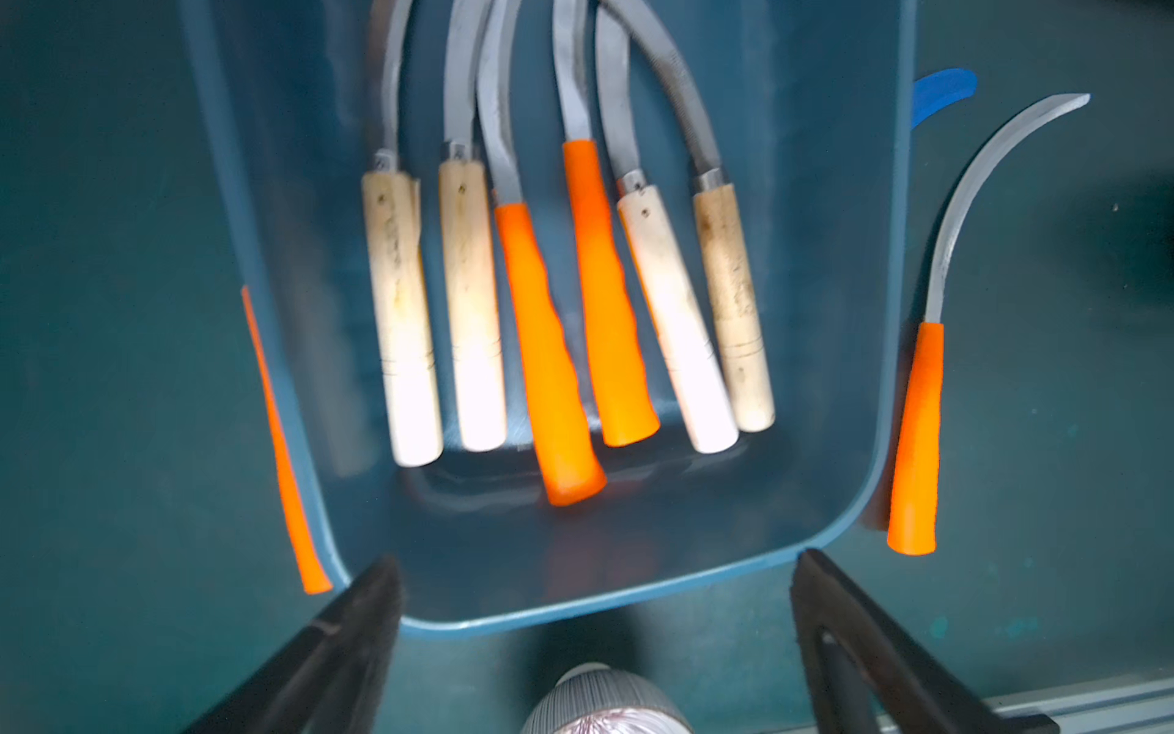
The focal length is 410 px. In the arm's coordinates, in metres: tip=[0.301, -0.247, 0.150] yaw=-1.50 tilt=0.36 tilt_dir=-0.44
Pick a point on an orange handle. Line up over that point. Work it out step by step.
Orange handle: at (572, 472)
Spot straight below the gripper: (540, 428)
Offset right in the picture ~ 0.015 m
Offset up in the picture ~ -0.022 m
Picture right, in the arm's axes = (cos(yaw), sin(yaw)) = (cos(-1.50), sin(-1.50)) = (0.071, -0.997)
Picture up, in the arm's axes = (-sin(yaw), cos(yaw)) = (0.997, 0.071)
Move = offset right * picture right + offset up * picture up = 0.015 * (0.071, -0.997) + (-0.022) * (0.997, 0.071) = (-0.021, -0.017) m
Target = tip + move = (0.301, -0.247) + (-0.021, -0.017) = (0.280, -0.264) m
Distance to move = sqrt((-0.021)**2 + (-0.017)**2) = 0.027 m
Lined up before moving (within 0.02 m)? 0.027 >= 0.02, so no
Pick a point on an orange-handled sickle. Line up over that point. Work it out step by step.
Orange-handled sickle: at (630, 419)
Spot straight below the gripper: (540, 428)
Offset right in the picture ~ 0.047 m
Offset up in the picture ~ 0.002 m
Picture right, in the arm's axes = (cos(yaw), sin(yaw)) = (cos(-1.50), sin(-1.50)) = (0.071, -0.997)
Picture up, in the arm's axes = (-sin(yaw), cos(yaw)) = (0.997, 0.071)
Move = offset right * picture right + offset up * picture up = 0.047 * (0.071, -0.997) + 0.002 * (0.997, 0.071) = (0.005, -0.047) m
Target = tip + move = (0.301, -0.247) + (0.005, -0.047) = (0.306, -0.294) m
Distance to move = sqrt(0.005**2 + (-0.047)**2) = 0.047 m
Lined up before moving (within 0.02 m)? 0.047 >= 0.02, so no
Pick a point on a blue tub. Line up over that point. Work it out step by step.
Blue tub: at (801, 67)
Spot straight below the gripper: (540, 428)
Offset right in the picture ~ 0.117 m
Offset up in the picture ~ 0.156 m
Picture right, in the arm's axes = (cos(yaw), sin(yaw)) = (cos(-1.50), sin(-1.50)) = (0.071, -0.997)
Picture up, in the arm's axes = (-sin(yaw), cos(yaw)) = (0.997, 0.071)
Move = offset right * picture right + offset up * picture up = 0.117 * (0.071, -0.997) + 0.156 * (0.997, 0.071) = (0.164, -0.106) m
Target = tip + move = (0.301, -0.247) + (0.164, -0.106) = (0.465, -0.353) m
Distance to move = sqrt(0.164**2 + (-0.106)**2) = 0.195 m
Lined up before moving (within 0.02 m)? 0.195 >= 0.02, so no
